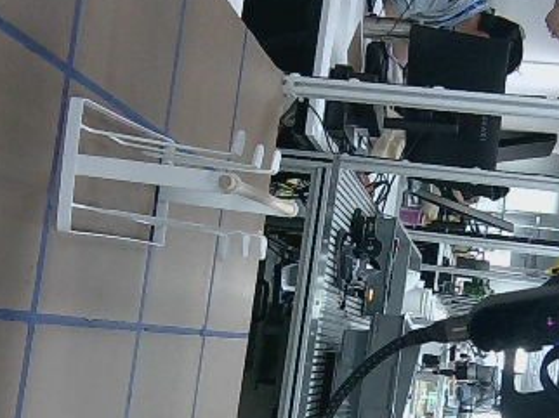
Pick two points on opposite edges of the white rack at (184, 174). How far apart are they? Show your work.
True size ≈ 21.7 cm
Edges: (61, 163), (272, 194)
Apparent size = sqrt((272 - 61)^2 + (194 - 163)^2) = 213 px
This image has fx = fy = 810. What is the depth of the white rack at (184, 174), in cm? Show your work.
Distance from the camera = focal length * true size / apparent size = 810 * 21.7 / 213 = 82.5 cm
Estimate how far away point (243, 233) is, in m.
1.290
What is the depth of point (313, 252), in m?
2.040
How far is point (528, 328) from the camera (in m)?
0.334
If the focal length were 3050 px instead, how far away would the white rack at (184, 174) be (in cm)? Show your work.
Distance from the camera = focal length * true size / apparent size = 3050 * 21.7 / 213 = 310.7 cm
